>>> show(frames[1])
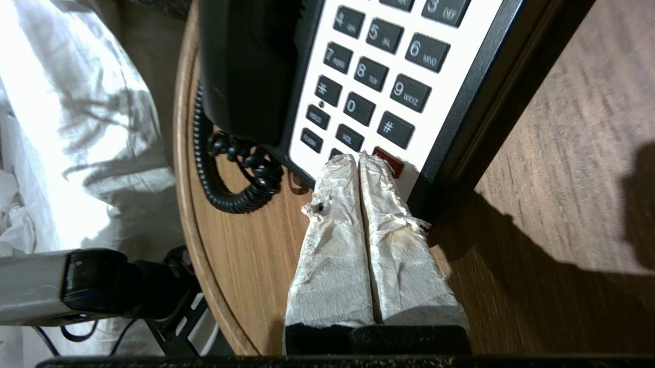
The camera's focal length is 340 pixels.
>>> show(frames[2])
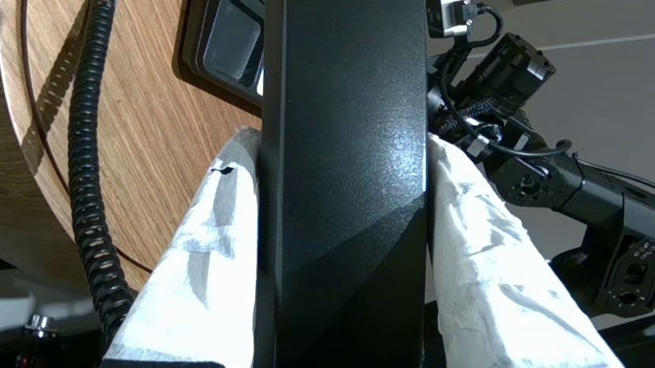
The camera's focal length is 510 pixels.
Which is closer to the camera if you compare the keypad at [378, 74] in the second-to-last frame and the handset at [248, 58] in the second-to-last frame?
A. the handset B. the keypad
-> B
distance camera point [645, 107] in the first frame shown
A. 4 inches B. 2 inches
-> A
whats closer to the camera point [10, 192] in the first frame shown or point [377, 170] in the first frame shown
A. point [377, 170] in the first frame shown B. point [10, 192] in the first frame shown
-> A
